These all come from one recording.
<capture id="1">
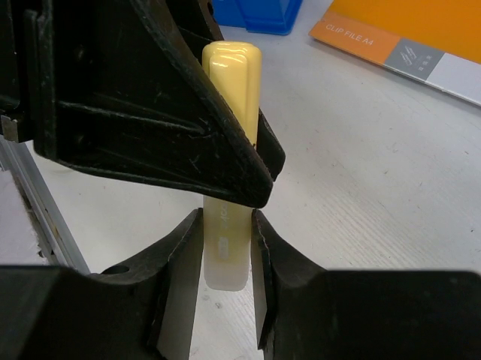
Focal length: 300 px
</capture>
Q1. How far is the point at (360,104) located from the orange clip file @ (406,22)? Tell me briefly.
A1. ~91 mm

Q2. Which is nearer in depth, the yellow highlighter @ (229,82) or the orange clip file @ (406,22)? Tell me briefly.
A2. Going with the yellow highlighter.

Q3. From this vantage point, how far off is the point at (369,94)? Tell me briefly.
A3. 296 mm.

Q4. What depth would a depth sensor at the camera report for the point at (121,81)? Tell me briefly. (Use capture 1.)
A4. That's 101 mm.

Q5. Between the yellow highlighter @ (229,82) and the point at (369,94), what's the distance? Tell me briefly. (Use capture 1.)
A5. Around 234 mm.

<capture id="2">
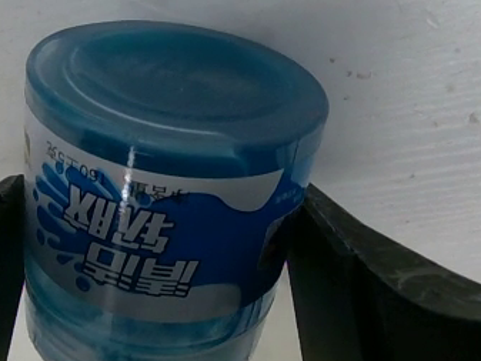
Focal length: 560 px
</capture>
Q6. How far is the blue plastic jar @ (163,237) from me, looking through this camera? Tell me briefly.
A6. Roughly 106 mm.

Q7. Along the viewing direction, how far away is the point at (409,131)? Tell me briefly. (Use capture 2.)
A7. Approximately 160 mm.

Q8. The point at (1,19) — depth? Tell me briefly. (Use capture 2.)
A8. Roughly 150 mm from the viewpoint.

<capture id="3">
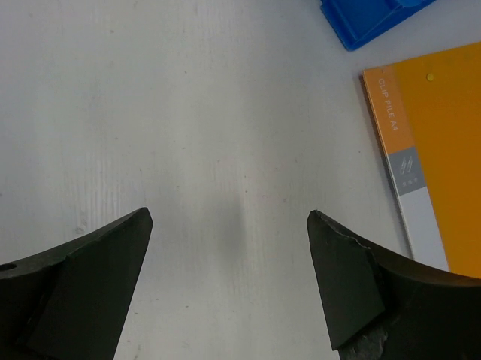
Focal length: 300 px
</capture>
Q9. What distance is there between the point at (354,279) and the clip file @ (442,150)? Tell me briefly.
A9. About 281 mm, straight-line.

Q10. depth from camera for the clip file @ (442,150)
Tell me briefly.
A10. I'd say 301 mm.

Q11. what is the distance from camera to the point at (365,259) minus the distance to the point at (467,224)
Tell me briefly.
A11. Roughly -223 mm.

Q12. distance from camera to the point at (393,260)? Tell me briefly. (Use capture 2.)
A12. It's about 94 mm away.

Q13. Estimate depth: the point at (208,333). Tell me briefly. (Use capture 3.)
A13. 265 mm.

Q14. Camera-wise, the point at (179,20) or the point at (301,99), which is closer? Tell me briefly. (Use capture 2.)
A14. It looks like the point at (301,99) is nearer.

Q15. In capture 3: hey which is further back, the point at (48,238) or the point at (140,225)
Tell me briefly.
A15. I think the point at (48,238).

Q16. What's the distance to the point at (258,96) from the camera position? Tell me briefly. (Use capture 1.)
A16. Depth: 118 mm.

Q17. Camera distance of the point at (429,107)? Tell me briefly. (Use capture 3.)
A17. That's 296 mm.

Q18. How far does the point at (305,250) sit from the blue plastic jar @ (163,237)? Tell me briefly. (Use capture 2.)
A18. Around 31 mm, point to point.

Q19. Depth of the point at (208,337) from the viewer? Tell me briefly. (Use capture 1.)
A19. The camera is 285 mm from the point at (208,337).

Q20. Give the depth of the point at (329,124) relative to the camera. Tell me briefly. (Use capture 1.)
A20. Looks like 301 mm.

